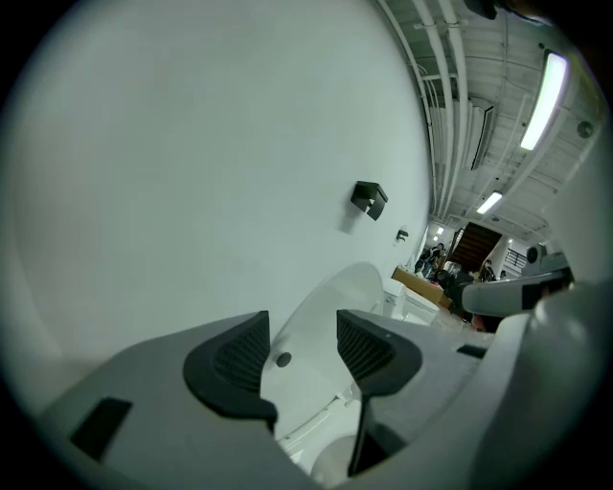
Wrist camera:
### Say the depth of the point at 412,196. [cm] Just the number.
138.2

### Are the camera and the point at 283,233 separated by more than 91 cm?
no

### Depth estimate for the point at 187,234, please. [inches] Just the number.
10.6

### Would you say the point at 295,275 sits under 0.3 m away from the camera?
no

